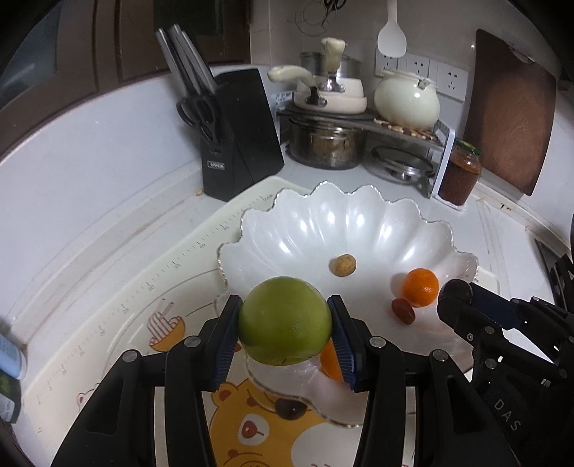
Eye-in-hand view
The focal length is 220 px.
Which of the spot at (316, 432) or the spot at (187, 296) is the shorter distance from the camera? Answer: spot at (316, 432)
depth check: the spot at (103, 215) vs the spot at (208, 420), which is farther Answer: spot at (103, 215)
Compute the norm of the vector from the spot at (316, 432) to the spot at (187, 296). (in millimeters) Just the number. Answer: 210
